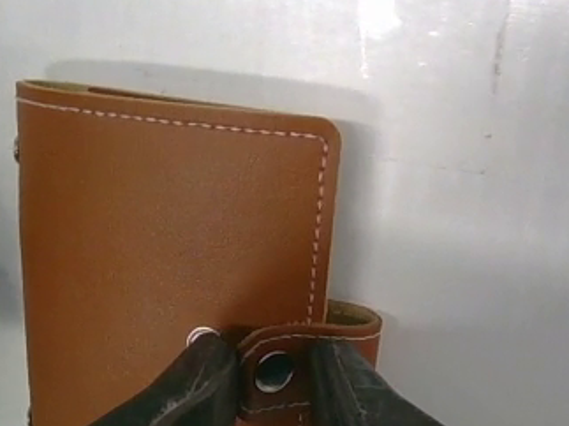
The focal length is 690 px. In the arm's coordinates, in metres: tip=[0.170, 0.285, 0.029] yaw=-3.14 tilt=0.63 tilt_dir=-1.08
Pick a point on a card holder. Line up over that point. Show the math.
Card holder: at (178, 215)
Where the gripper would land: (287, 354)
Offset right in the picture ≈ -0.024 m
Offset up in the picture ≈ 0.028 m
Picture right, in the arm's axes = (cos(yaw), sin(yaw)) = (cos(-3.14), sin(-3.14)) = (-1.000, -0.002)
Picture up, in the arm's axes = (-sin(yaw), cos(yaw)) = (0.002, -1.000)
Move = offset right * picture right + offset up * picture up = -0.024 * (-1.000, -0.002) + 0.028 * (0.002, -1.000) = (0.024, -0.028) m
Goal = tip + move = (0.170, 0.285) + (0.024, -0.028) = (0.194, 0.257) m
Distance to move = sqrt(0.024^2 + (-0.028)^2) = 0.037 m
Lined up before the move (within 0.02 m)? 0.037 >= 0.02, so no
